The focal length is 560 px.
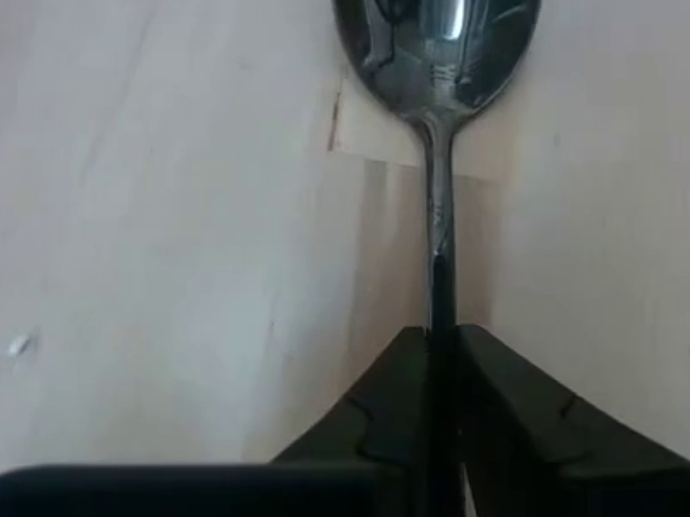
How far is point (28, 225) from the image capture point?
117 mm

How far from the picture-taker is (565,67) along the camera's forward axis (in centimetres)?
11.7

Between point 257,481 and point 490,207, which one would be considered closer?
point 257,481

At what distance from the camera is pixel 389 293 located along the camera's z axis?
0.11 m

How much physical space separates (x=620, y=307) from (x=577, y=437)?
0.187 feet

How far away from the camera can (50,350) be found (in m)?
0.11

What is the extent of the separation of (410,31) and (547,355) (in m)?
0.07

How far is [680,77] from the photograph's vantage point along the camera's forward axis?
116 millimetres

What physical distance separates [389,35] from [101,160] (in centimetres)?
6.4

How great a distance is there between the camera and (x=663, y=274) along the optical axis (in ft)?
0.36

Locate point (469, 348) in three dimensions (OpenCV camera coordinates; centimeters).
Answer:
(2.1, 1.5, 9.2)

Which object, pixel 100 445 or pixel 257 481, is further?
pixel 100 445

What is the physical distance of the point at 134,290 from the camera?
0.11 metres

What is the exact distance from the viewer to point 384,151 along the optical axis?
0.12 metres

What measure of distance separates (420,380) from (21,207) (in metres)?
0.09

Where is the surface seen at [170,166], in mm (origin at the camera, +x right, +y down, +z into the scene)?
(-36, -19, 118)

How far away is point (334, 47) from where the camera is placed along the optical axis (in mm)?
119

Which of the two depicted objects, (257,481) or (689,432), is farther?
(689,432)

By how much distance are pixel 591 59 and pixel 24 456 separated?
141 mm

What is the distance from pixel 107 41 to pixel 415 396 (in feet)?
0.33

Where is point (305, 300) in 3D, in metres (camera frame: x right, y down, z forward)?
(-0.007, 0.008, 0.111)
